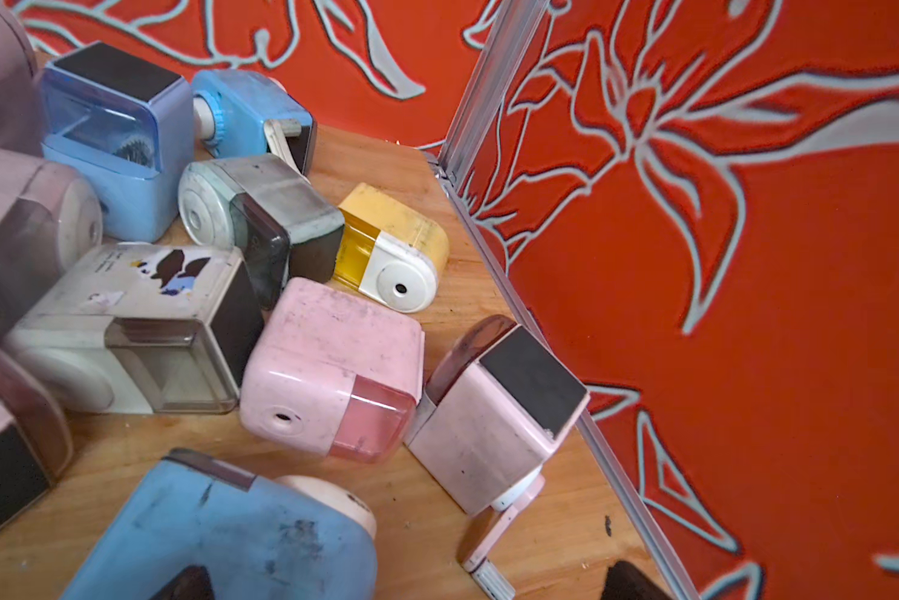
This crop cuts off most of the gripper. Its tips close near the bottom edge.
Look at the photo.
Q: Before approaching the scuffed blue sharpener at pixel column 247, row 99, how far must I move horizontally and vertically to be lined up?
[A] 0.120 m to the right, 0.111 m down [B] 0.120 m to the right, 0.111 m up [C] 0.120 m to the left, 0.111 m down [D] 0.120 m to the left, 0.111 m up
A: [D]
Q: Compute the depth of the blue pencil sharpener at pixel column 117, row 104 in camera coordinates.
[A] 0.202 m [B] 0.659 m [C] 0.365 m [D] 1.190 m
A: [A]
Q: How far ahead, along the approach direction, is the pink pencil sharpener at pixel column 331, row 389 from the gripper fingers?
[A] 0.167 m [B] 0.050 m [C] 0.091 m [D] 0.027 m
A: [C]
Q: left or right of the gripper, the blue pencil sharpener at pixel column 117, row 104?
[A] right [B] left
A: [B]
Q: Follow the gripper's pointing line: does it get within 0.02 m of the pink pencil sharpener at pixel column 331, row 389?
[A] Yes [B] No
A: [B]
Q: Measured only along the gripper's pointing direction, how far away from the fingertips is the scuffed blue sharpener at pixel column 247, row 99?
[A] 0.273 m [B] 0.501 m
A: [A]
